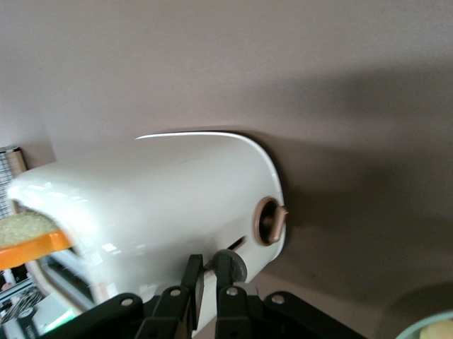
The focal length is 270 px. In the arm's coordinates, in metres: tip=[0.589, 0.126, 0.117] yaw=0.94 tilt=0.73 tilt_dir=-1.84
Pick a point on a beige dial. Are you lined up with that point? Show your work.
Beige dial: at (272, 223)
Where the gripper would land if it went straight down: (282, 209)
Offset right in the picture ≈ -0.005 m
Offset up in the picture ≈ -0.011 m
Picture right, in the arm's axes = (cos(yaw), sin(yaw)) = (cos(0.94), sin(0.94)) = (0.590, 0.808)
Picture up, in the arm's axes = (-sin(yaw), cos(yaw)) = (-0.808, 0.590)
Move = offset right × picture right + offset up × picture up = -0.005 × (0.590, 0.808) + (-0.011) × (-0.808, 0.590) = (0.006, -0.011) m
New position = tip + move = (0.589, 0.126) + (0.006, -0.011) = (0.595, 0.115) m
Distance to move = √(0.006² + (-0.011)²) = 0.013 m
Lined up (within 0.02 m)? 0.013 < 0.02, so yes
